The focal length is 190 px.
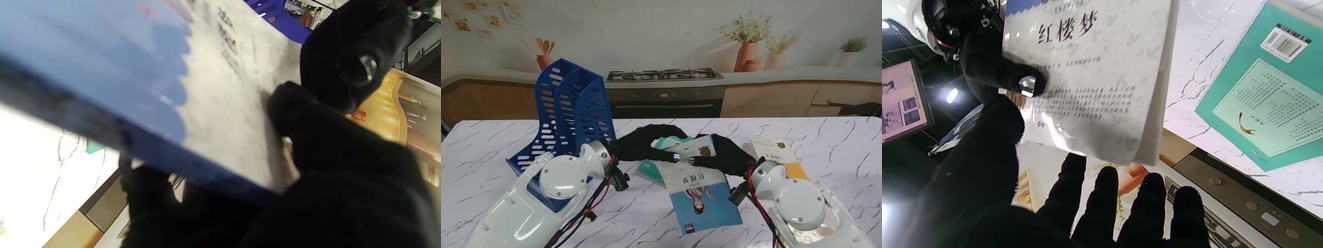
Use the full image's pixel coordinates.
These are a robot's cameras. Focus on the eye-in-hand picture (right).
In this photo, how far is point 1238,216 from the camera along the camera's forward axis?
17.47 inches

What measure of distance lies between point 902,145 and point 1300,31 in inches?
160.48

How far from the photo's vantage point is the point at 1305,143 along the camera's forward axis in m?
0.213

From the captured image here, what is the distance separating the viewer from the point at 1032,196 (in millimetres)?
825

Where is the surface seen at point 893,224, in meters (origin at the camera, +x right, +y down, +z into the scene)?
(-2.325, 1.091, 2.109)

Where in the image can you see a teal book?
(1264,93)

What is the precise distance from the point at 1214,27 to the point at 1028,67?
0.739 feet

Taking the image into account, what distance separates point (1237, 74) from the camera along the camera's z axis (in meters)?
0.231

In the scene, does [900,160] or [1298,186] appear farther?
[900,160]

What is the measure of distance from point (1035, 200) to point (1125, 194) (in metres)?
0.405

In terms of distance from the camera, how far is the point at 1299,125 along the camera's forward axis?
0.206m

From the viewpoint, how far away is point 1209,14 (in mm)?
221

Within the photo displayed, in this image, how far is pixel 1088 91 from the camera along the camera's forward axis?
11.8 centimetres

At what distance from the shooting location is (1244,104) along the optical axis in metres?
0.248

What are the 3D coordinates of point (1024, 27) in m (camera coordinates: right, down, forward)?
(-0.058, -0.085, 0.155)

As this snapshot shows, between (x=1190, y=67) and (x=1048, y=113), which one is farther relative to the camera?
(x=1190, y=67)

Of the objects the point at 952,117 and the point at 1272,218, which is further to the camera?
the point at 952,117

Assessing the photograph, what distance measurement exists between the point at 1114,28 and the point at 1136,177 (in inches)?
23.84
